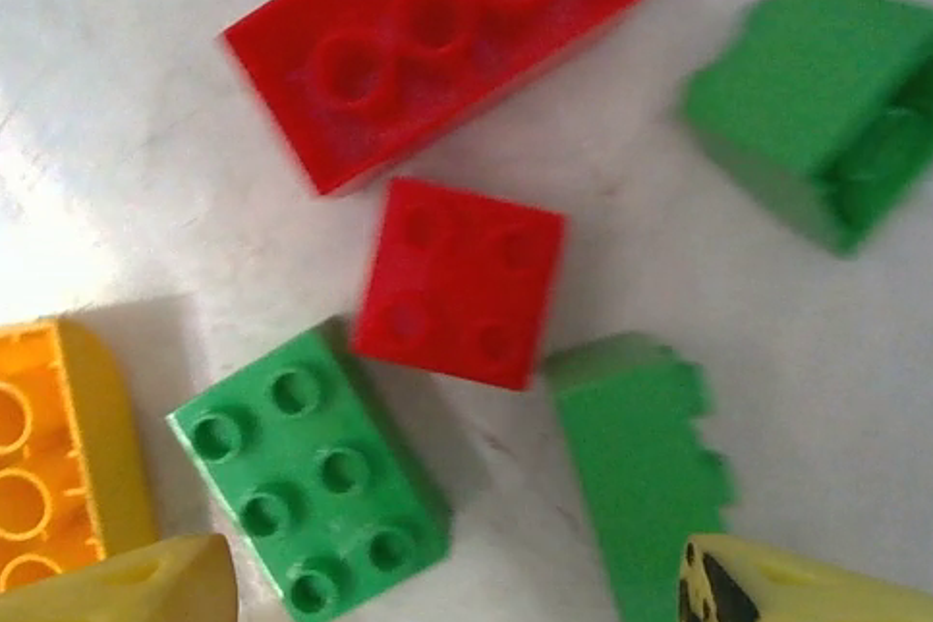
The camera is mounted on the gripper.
- If the red lego at [431, 16] and the yellow-orange lego at [20, 424] were swept leftward together in the camera's view, which of the red lego at [431, 16] or the yellow-orange lego at [20, 424] would be at the back, liable to be bumped from behind?
- The red lego
- If the arm is centered on the green brick at [294, 441] and needs to be centered on the yellow-orange lego at [20, 424], does it move left or right in the camera view?
- Left
- Turn this picture through a full turn: is the green brick at [294, 441] then on the left or right of it?
- Left
- Moving your eyes downward from the top of the picture, which do you hit first: the green brick at [294, 441] or the red lego at [431, 16]?
- The red lego
- If this photo were rotated 180 degrees, which would then sit nearer the top edge, the green brick at [294, 441] or the red lego at [431, 16]?
- The green brick
